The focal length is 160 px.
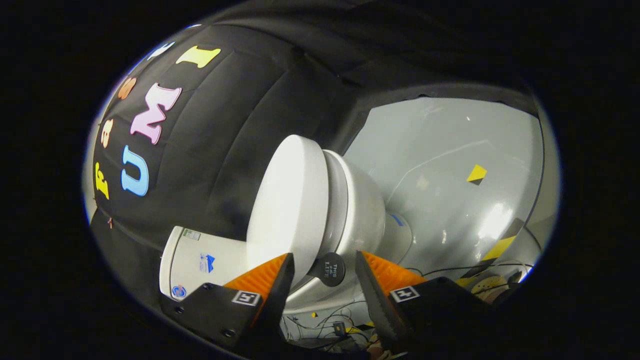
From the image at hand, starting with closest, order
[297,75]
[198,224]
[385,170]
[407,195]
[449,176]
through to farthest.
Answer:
1. [449,176]
2. [407,195]
3. [385,170]
4. [297,75]
5. [198,224]

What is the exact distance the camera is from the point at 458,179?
25.3cm

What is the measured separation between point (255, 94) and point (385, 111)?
56.6 centimetres

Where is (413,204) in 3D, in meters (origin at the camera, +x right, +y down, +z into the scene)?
(0.205, 0.046, 0.337)

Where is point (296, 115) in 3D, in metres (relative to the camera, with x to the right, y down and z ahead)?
(-0.135, -0.386, 0.702)

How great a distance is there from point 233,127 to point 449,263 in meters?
0.906

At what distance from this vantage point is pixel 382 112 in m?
0.555

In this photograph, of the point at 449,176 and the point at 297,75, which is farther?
the point at 297,75

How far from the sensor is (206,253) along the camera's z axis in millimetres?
359

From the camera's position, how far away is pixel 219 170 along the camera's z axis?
698 millimetres

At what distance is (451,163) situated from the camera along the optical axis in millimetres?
277

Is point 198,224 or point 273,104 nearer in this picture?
point 273,104

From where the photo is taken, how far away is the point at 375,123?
1.905 ft

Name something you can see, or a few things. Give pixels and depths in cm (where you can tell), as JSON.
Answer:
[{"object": "yellow-black square", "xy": [476, 174]}, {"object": "black cloth wall", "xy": [240, 115], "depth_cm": 60.4}, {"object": "glossy grey floor", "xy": [450, 165], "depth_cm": 28.0}, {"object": "striped tape strip", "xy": [492, 252]}, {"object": "seat", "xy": [340, 195]}, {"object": "bowl", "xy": [367, 215]}]

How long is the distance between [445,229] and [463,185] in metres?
0.106

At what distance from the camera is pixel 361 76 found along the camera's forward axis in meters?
0.573

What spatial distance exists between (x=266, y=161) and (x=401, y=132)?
0.616m

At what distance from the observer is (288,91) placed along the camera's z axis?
0.627 metres
